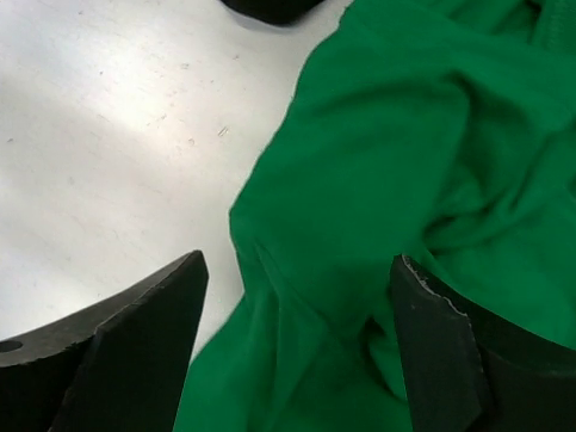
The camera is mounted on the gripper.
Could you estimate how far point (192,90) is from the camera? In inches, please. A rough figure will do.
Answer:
11 in
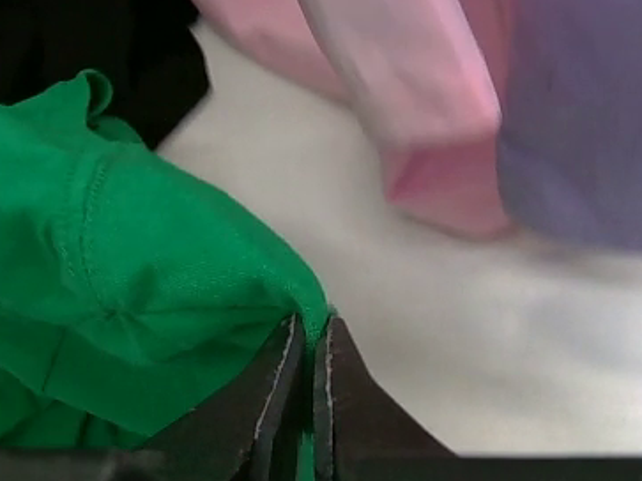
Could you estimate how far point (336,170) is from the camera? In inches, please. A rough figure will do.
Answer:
18 in
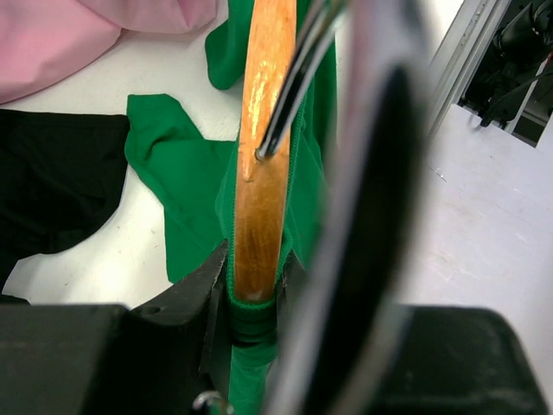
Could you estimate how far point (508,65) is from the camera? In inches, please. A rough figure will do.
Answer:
17 in
